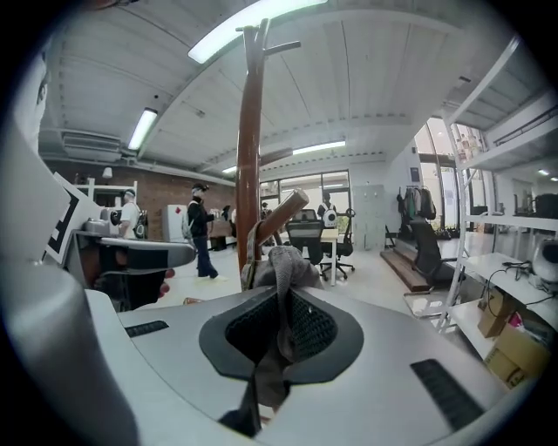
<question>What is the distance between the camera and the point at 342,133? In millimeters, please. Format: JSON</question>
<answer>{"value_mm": 2476}</answer>
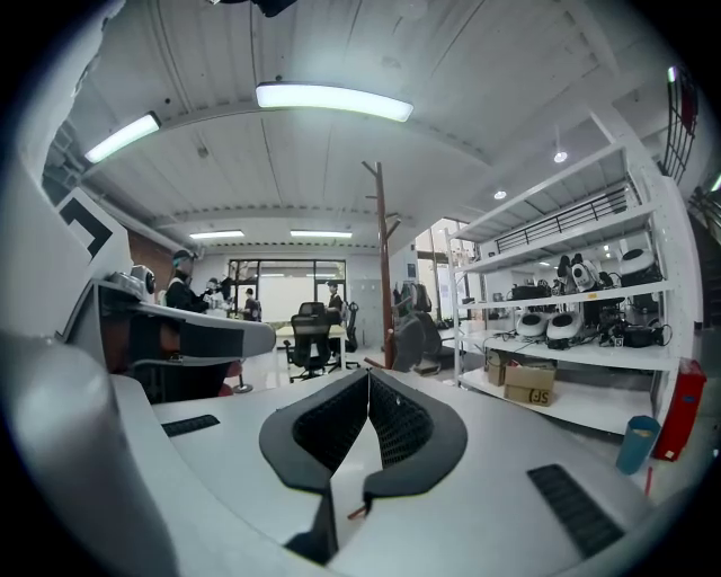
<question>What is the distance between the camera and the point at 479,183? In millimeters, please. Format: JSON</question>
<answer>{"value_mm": 1907}</answer>
